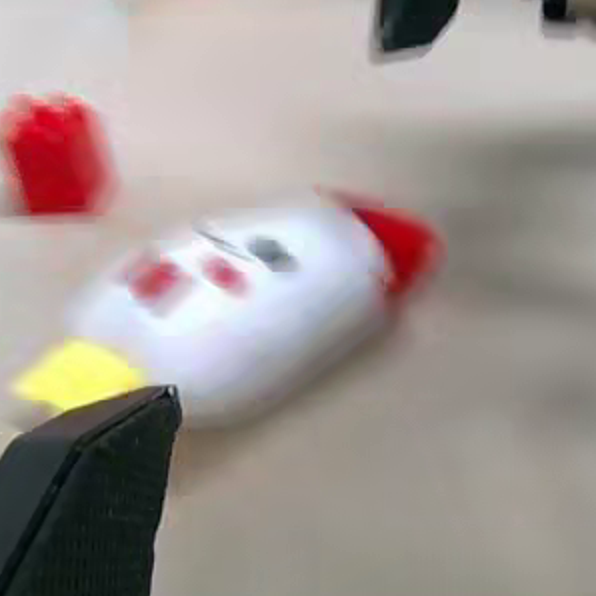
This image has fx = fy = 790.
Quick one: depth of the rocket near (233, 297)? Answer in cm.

21.2 centimetres

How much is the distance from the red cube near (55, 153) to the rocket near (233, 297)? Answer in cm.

14.5 centimetres

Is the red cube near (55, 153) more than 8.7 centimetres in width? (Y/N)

N

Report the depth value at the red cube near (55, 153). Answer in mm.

307 millimetres

